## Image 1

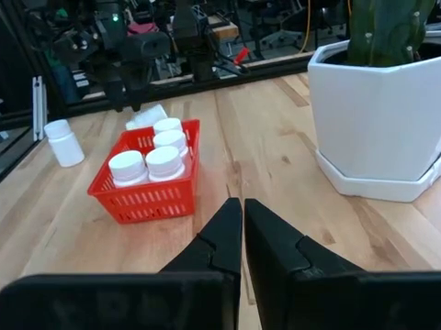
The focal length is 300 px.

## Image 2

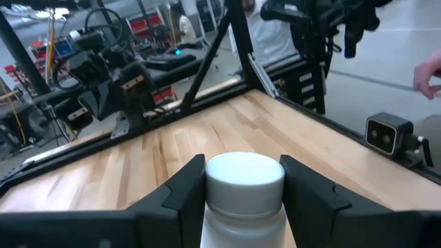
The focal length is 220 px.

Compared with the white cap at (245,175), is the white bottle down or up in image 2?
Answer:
Down
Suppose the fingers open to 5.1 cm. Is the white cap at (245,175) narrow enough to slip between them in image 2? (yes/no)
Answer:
Yes
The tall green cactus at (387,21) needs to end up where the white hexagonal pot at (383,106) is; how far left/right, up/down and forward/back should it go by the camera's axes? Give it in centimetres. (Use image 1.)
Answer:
0.4 cm to the left / 7.0 cm down / 0.1 cm forward
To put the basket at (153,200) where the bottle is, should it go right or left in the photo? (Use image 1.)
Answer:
Left
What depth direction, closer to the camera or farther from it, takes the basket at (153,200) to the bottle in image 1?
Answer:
Farther
